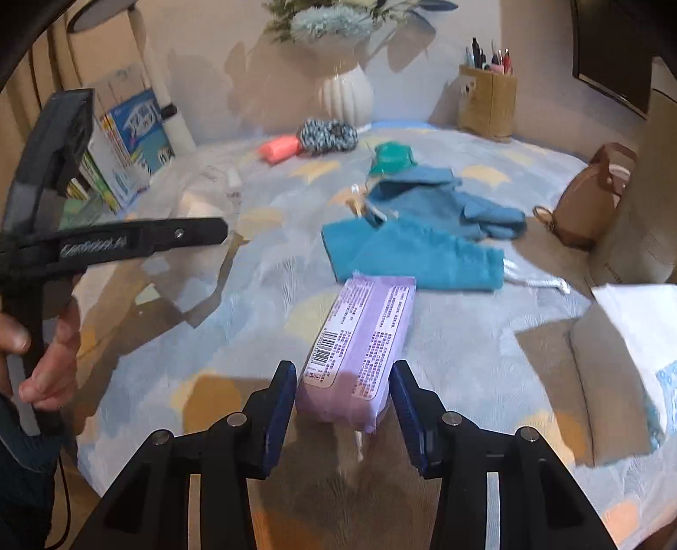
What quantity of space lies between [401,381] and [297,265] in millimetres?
121

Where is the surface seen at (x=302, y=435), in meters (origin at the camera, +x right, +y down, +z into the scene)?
(-0.018, 0.079, 0.114)

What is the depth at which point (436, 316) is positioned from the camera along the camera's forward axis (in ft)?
0.485

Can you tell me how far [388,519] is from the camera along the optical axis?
0.080m

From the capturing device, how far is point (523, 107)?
1.038ft

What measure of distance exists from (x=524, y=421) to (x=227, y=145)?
54.3cm

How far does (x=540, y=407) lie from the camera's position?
0.097 metres

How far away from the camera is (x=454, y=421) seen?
0.069 metres

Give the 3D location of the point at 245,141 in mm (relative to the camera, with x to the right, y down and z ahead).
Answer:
(-171, -253, 434)

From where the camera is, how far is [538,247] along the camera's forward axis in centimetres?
16.9

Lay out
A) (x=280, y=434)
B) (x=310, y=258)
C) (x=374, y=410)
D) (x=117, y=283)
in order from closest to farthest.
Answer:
(x=280, y=434), (x=374, y=410), (x=310, y=258), (x=117, y=283)

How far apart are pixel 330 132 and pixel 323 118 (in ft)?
0.252

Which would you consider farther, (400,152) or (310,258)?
(400,152)

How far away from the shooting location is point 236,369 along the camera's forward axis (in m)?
0.144

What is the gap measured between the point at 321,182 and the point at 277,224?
0.074 meters

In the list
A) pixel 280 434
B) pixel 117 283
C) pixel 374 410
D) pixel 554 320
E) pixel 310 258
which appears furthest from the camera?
pixel 117 283

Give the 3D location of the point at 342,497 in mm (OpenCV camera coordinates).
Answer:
(2, 101, 91)

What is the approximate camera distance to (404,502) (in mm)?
85

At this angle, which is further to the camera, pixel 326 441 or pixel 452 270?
pixel 452 270

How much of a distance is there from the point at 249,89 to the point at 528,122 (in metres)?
0.512

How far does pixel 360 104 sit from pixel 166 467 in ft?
1.357

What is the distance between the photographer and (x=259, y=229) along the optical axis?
0.230 meters

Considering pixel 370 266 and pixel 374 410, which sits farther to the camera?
pixel 370 266
